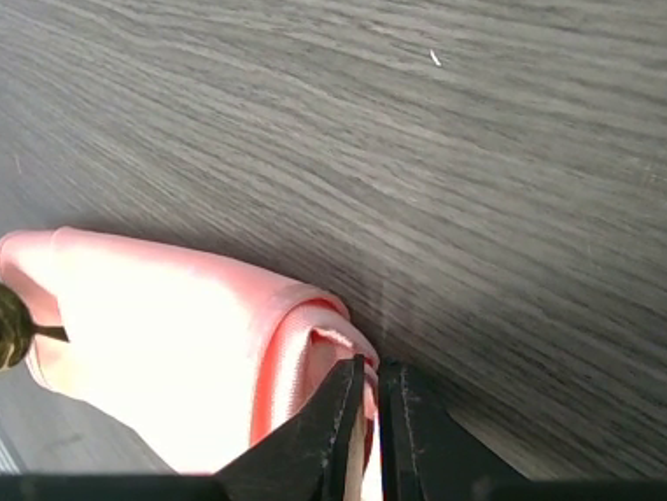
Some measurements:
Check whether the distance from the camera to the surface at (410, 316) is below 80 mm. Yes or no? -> No.
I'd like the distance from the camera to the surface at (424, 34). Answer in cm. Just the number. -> 12.0
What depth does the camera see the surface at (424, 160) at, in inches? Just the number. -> 5.1
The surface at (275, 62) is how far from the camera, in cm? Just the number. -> 15.8
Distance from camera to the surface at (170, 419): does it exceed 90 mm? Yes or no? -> Yes.
